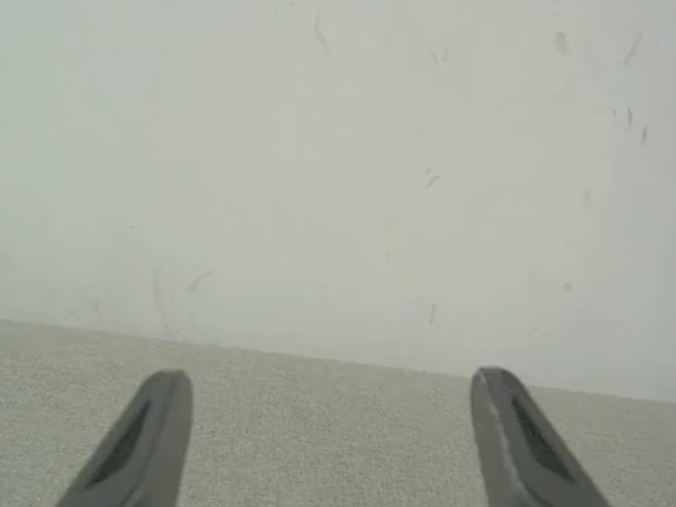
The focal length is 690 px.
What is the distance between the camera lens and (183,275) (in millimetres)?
668

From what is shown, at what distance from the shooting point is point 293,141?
2.062 ft

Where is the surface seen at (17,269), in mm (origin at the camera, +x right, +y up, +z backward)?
(-304, -17, -663)

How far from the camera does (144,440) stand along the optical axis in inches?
3.41

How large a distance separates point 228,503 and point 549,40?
472 millimetres

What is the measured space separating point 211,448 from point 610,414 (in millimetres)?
297

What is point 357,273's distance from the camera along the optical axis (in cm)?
67.0

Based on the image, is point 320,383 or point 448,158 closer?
point 320,383

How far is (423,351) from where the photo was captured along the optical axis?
27.45 inches

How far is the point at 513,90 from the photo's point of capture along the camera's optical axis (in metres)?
0.62

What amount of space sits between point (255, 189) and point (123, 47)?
0.521ft

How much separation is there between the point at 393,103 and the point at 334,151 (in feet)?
0.22

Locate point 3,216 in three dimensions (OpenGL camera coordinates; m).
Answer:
(-0.307, 0.033, -0.647)

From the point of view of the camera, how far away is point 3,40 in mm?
596

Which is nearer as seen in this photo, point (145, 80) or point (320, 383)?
point (320, 383)

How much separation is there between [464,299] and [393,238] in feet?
0.31

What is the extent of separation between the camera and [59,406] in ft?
1.29

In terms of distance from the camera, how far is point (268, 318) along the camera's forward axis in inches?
26.91

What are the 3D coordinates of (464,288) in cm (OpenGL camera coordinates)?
(12.3, -3.5, -67.5)

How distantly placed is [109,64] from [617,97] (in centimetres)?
43.8
